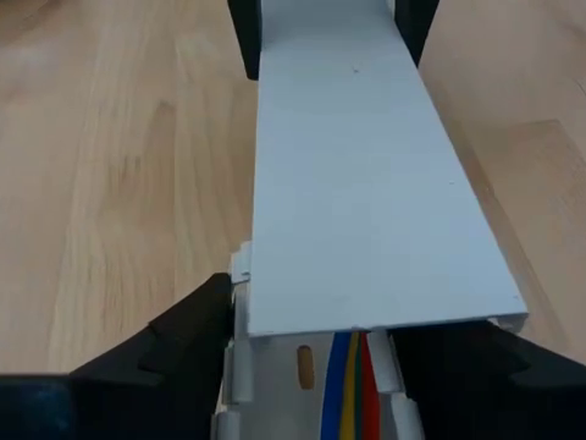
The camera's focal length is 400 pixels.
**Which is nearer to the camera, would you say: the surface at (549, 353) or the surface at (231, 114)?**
surface at (549, 353)

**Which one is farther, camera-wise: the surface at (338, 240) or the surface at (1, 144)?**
surface at (1, 144)

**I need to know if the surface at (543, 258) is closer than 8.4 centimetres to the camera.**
no

